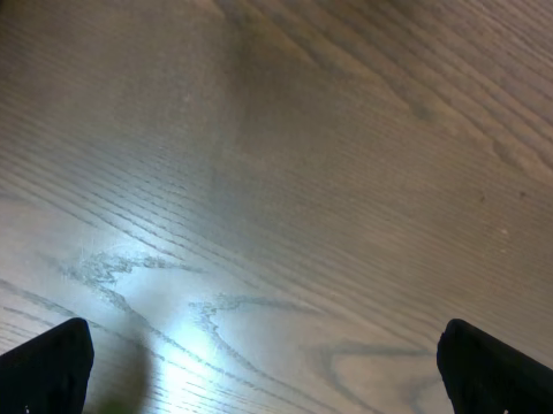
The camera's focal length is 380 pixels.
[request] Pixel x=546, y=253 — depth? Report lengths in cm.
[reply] 34.8
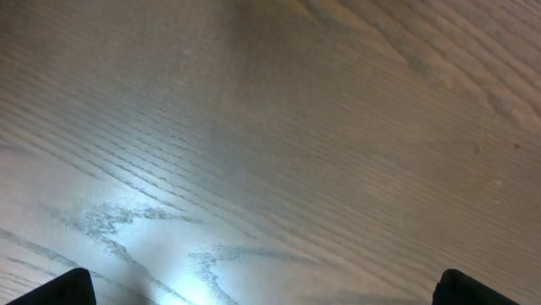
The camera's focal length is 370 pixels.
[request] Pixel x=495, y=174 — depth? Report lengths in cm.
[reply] 33.2
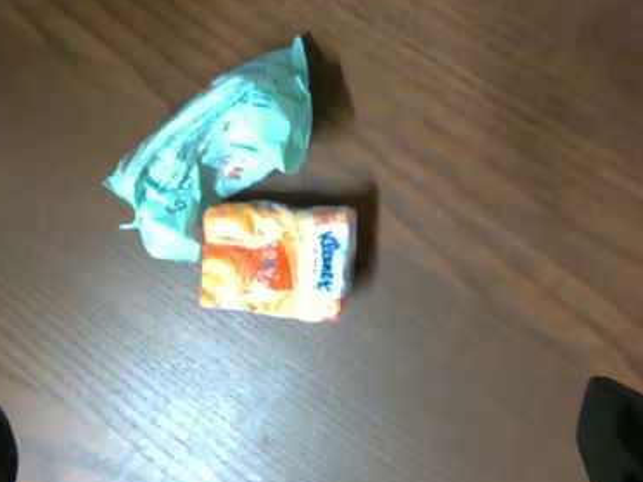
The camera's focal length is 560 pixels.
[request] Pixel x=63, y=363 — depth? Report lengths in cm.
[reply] 31.9
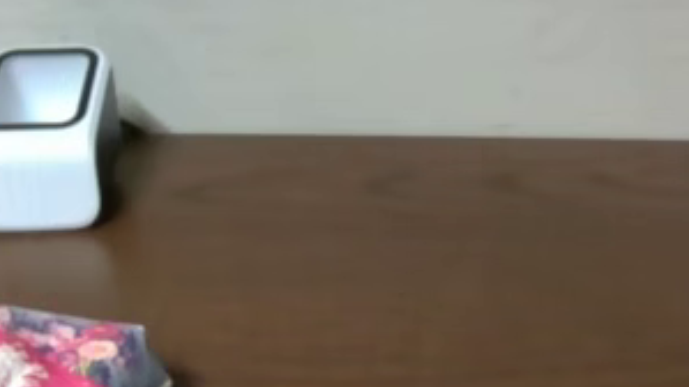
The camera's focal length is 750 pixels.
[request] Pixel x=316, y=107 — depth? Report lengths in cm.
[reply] 60.3
